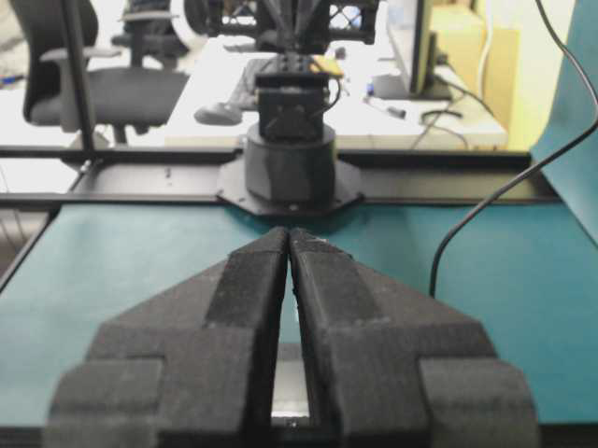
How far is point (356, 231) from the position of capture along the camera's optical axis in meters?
0.711

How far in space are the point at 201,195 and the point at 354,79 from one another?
0.735 metres

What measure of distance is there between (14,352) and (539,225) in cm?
60.8

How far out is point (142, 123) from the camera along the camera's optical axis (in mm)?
1940

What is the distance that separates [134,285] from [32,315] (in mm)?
95

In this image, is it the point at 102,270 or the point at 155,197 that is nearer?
the point at 102,270

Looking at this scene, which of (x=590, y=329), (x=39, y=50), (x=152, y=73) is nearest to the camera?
(x=590, y=329)

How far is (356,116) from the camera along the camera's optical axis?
116.6cm

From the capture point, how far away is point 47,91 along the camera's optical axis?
193.1 centimetres

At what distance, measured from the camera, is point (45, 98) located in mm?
1934

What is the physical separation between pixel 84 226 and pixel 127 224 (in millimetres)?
48

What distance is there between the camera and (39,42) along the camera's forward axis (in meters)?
1.864

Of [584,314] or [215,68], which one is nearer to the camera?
[584,314]

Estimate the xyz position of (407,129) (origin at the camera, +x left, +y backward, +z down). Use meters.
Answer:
(-0.208, -1.121, -0.188)

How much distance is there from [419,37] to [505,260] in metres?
0.656

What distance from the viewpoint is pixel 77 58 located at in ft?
2.624

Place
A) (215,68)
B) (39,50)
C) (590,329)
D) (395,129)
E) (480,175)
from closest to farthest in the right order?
(590,329), (480,175), (395,129), (215,68), (39,50)

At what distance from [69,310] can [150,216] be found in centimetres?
18.6

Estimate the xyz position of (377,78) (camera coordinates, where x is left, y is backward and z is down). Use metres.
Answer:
(-0.185, -1.376, -0.345)

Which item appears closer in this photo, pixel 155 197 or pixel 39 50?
pixel 155 197

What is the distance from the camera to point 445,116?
120.1 cm

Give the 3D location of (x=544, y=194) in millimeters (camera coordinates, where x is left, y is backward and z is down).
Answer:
(-339, -827, -50)

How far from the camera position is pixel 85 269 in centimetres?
62.0
